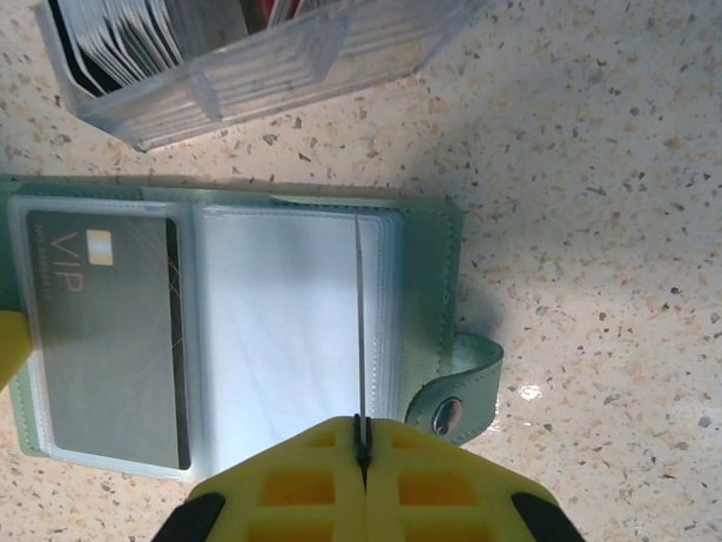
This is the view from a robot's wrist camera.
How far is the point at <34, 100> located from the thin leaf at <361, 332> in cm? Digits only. 13.0
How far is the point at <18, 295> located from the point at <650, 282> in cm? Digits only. 21.1
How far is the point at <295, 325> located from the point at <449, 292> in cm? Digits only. 5.0
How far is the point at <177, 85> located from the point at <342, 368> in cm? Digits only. 9.5
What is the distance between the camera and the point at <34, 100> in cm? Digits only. 14.8
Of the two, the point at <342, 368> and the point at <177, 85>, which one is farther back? point at <342, 368>
